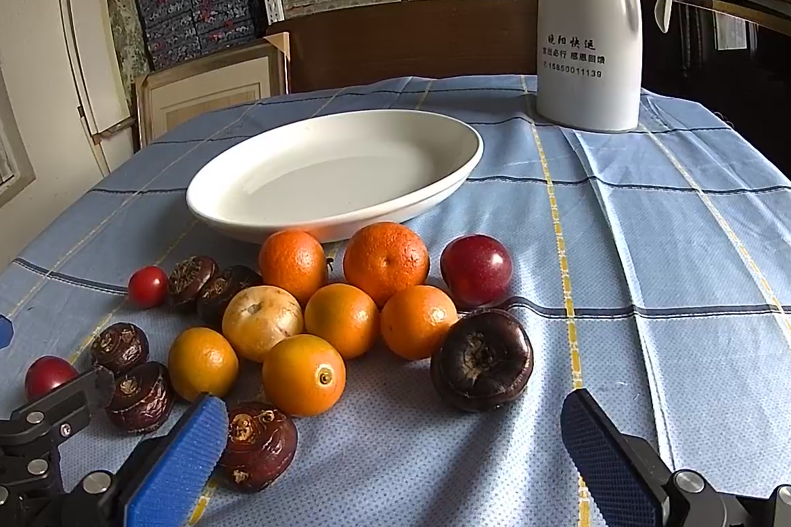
With the gripper at the image centre, which of its sides is less likely to bump the chestnut at [120, 349], left or right?
Right.
Which image direction, right or left, takes a centred tool toward the white thermos jug at [590, 7]?
Right.
In a left-to-right scan of the image, is the white thermos jug at [590, 7] met before or after the midpoint?
After.
If you nudge a selection box from the chestnut at [120, 349] to the dark brown chestnut-like fruit at [481, 367] on this image using arrow keys, do you press left or right?
Right.
Counting pixel rows from the top of the image, which of the white thermos jug at [590, 7] or the dark brown chestnut-like fruit at [481, 367] has the lower row index?
The white thermos jug.
